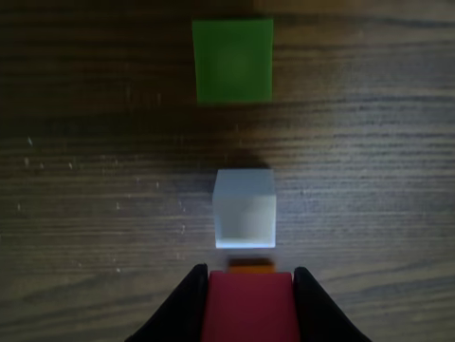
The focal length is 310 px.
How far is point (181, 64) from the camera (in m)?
0.13
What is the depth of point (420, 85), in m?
0.13
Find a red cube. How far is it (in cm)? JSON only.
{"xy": [250, 309], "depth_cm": 7.7}
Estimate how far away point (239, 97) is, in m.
0.11
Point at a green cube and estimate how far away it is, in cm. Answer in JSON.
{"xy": [232, 60], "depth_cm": 10.2}
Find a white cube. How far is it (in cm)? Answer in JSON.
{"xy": [245, 206], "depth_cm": 12.5}
